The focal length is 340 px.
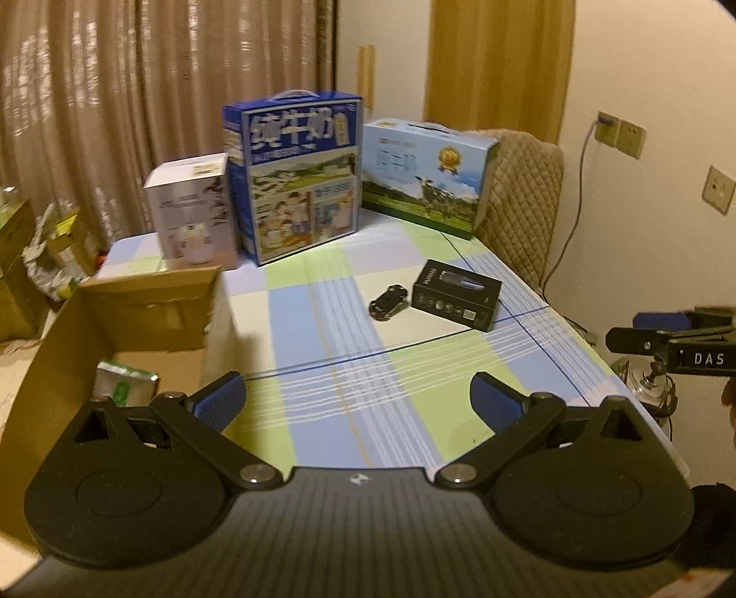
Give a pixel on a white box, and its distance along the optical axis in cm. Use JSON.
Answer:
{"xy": [193, 213], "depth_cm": 50.1}

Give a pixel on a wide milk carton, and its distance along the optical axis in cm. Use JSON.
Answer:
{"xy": [425, 177], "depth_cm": 67.5}

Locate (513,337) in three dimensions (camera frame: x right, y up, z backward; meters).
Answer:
(0.231, -0.068, -0.480)

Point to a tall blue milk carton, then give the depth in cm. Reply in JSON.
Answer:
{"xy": [294, 177], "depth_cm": 54.6}

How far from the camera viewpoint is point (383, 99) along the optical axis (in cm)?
91.9

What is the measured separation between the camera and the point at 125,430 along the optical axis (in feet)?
0.21

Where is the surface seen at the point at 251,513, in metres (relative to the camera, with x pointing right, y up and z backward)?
(-0.019, -0.038, -0.048)

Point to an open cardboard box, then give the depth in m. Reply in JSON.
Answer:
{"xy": [137, 303], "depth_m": 0.369}

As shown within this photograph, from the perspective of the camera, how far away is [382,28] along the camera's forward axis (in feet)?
2.60

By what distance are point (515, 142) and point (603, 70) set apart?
0.39 metres

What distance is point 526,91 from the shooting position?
0.76 m

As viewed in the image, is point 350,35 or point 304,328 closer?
point 304,328

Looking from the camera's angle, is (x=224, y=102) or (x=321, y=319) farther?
(x=224, y=102)

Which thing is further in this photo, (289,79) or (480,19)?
(289,79)

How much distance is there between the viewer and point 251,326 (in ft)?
1.59

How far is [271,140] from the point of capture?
482 mm

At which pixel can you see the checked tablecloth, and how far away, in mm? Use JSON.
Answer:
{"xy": [321, 331], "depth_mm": 482}

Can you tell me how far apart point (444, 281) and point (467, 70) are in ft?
1.88

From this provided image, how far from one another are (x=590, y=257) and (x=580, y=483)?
1.07 m

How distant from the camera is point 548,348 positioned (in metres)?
0.46

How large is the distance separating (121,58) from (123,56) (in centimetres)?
1.3

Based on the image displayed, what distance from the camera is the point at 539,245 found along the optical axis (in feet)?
3.34

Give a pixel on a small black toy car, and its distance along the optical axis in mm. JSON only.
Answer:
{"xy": [389, 301], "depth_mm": 512}
